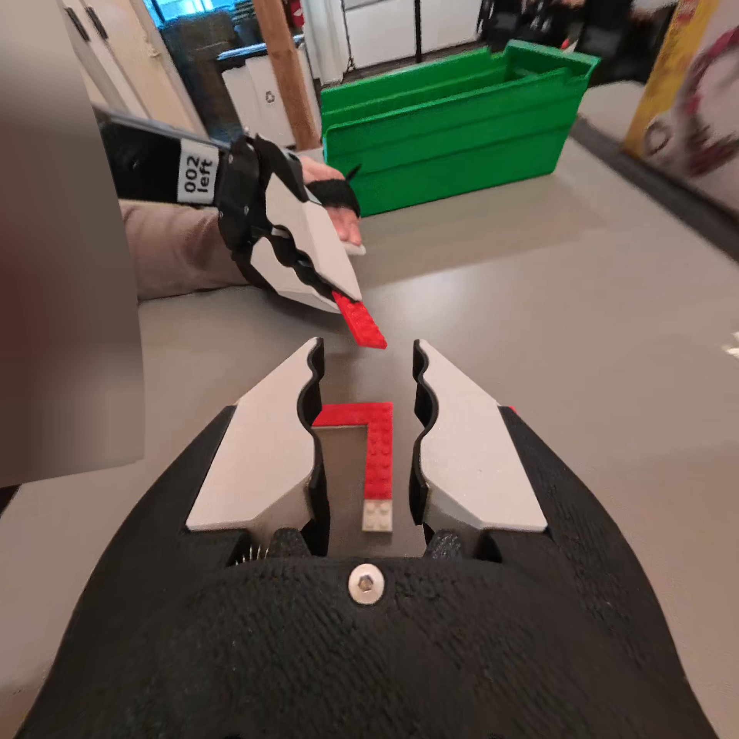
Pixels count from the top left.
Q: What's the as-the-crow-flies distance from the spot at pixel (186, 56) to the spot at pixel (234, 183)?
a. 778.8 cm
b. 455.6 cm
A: b. 455.6 cm
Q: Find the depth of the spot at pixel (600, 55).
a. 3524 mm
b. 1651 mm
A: b. 1651 mm
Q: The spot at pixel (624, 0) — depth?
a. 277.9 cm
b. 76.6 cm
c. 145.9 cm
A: c. 145.9 cm
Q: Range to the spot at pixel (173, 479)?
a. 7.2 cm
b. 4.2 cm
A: a. 7.2 cm
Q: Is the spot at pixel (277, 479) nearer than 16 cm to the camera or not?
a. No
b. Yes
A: b. Yes
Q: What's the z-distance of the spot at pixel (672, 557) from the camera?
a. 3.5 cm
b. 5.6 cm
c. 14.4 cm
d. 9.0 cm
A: c. 14.4 cm
